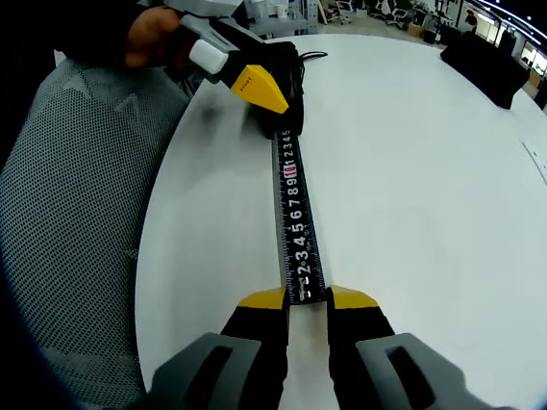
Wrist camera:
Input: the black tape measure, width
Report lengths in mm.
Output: 24 millimetres
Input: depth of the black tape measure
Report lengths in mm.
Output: 125 millimetres
